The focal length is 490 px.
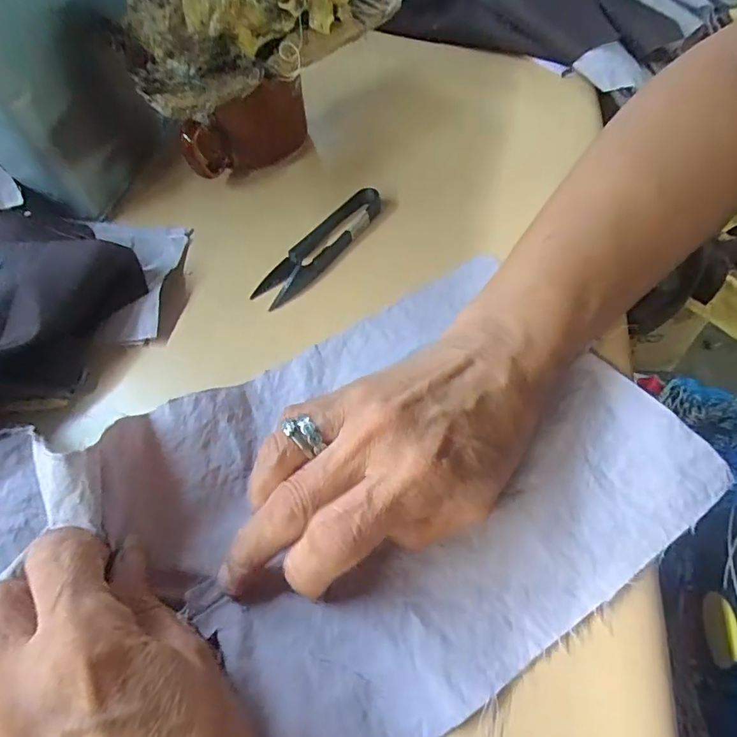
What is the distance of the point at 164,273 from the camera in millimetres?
272

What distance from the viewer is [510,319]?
20.4 cm

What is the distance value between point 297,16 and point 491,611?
1.001ft

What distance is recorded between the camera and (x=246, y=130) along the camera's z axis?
0.309 metres

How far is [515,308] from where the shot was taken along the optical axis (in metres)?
0.206

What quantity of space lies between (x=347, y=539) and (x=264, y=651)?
0.059 m

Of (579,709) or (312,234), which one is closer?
(579,709)

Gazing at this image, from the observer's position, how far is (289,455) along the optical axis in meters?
0.170

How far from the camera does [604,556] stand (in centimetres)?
18.3

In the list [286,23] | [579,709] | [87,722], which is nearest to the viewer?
[87,722]

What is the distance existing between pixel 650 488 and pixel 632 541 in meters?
0.024

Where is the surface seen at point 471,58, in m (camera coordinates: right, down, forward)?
(0.084, -0.252, 0.401)

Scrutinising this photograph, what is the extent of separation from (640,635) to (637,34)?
0.405m

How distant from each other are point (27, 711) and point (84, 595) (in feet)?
0.087

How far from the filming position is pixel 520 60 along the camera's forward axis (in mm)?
386

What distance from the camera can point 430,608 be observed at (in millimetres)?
176

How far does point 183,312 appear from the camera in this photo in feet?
0.857

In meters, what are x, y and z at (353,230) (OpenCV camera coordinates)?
(-0.009, -0.081, 0.288)

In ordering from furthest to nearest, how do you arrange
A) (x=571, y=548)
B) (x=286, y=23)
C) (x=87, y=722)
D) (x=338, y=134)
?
(x=338, y=134)
(x=286, y=23)
(x=571, y=548)
(x=87, y=722)

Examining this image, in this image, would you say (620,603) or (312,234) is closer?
(620,603)

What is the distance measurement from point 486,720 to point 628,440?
119 millimetres

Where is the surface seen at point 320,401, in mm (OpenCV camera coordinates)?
(-19, 13, 198)

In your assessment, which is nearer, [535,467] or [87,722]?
[87,722]
